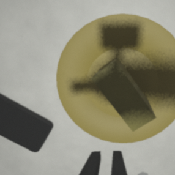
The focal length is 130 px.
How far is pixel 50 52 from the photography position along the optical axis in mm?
216

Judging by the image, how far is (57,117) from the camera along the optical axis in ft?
0.81

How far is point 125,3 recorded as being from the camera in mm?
167

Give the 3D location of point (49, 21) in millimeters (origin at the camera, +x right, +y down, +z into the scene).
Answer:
(-48, -94, 203)

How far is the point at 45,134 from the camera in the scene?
0.830 ft

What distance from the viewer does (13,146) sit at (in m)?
0.29

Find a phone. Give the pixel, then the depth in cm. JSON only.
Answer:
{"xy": [4, 117], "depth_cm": 26.2}

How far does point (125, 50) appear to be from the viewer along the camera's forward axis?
180 mm

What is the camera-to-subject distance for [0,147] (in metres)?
0.30

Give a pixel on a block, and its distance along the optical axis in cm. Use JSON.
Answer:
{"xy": [124, 95], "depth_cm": 14.5}

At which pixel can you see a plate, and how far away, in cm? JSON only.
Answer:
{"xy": [141, 60], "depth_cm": 17.7}

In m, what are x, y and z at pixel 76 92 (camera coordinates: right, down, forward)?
(-0.011, 0.006, 0.212)

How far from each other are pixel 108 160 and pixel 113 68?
0.19 m

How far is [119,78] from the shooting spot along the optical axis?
0.463ft
